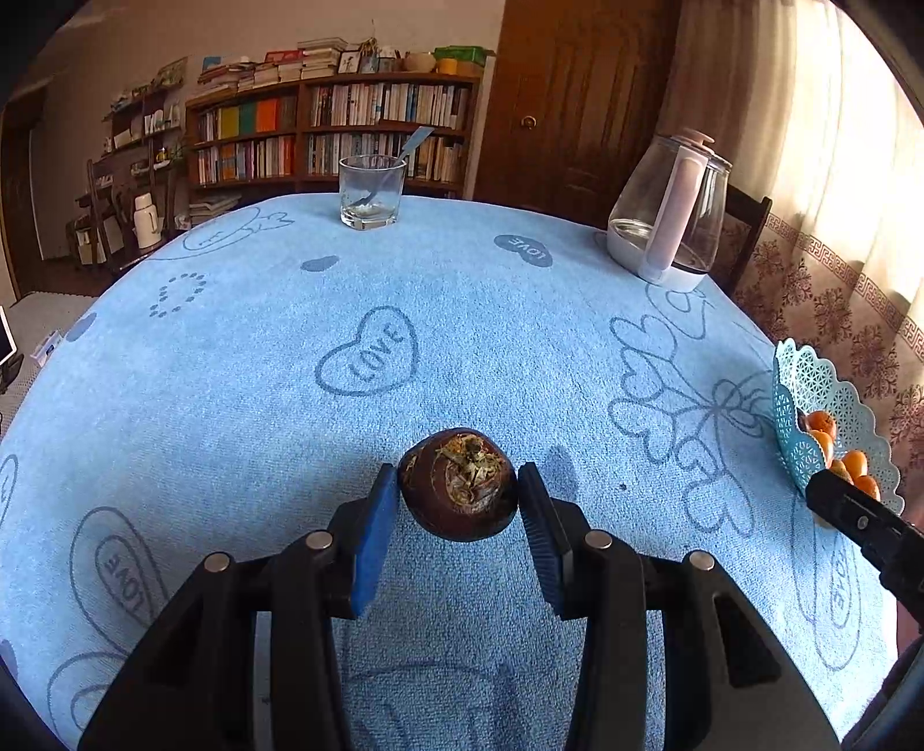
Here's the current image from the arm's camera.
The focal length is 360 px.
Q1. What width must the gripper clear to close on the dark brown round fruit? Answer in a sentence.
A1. I'd say 3.7 cm.

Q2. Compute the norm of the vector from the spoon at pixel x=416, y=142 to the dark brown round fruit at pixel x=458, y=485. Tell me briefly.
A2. Around 33.0 cm.

